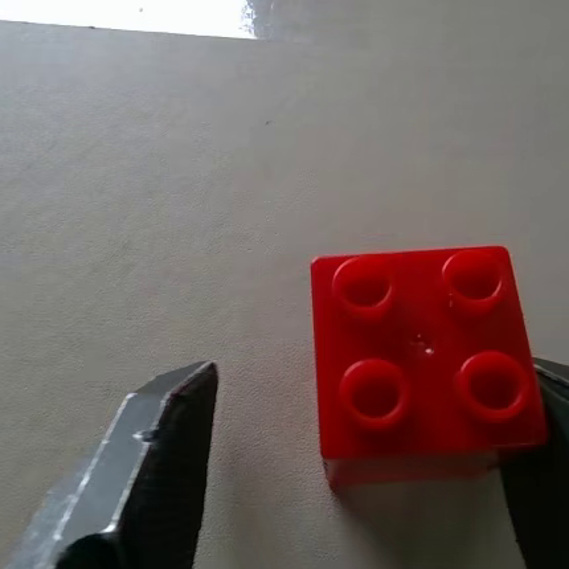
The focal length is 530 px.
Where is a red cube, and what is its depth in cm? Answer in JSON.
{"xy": [428, 384], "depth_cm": 7.9}
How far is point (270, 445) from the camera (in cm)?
10.5
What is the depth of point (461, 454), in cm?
7.9
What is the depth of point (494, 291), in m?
0.09
